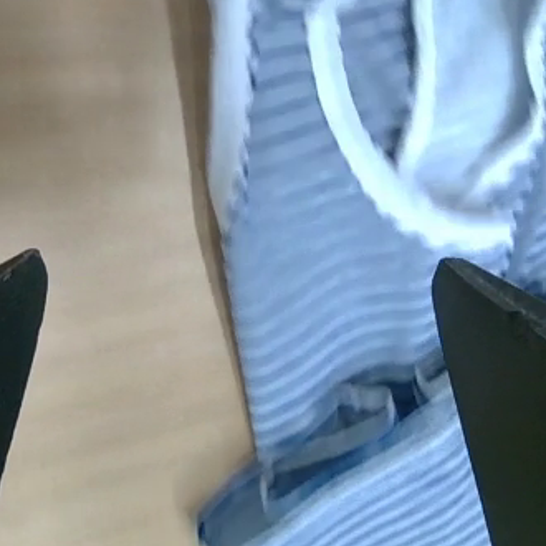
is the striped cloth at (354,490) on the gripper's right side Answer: yes
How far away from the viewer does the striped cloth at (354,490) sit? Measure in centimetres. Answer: 27.4
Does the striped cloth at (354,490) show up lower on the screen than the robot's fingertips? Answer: yes
